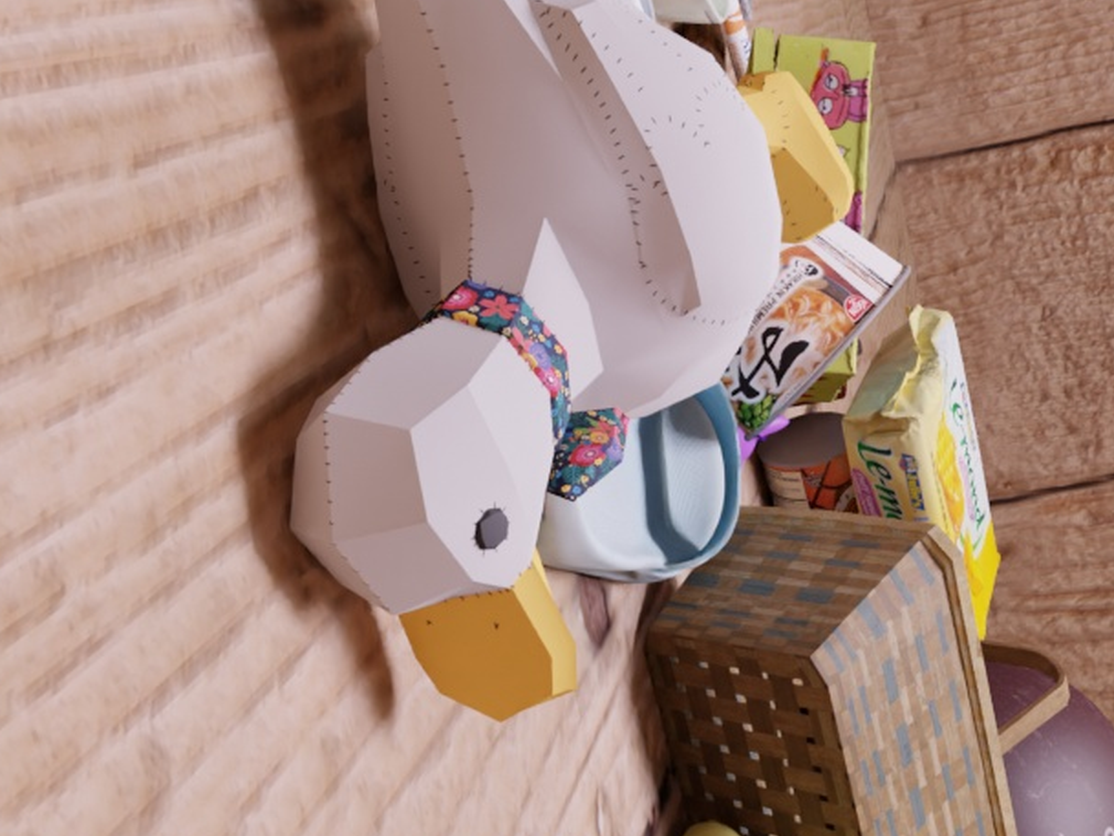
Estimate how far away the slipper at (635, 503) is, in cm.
76.2
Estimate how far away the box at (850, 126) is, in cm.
108.4
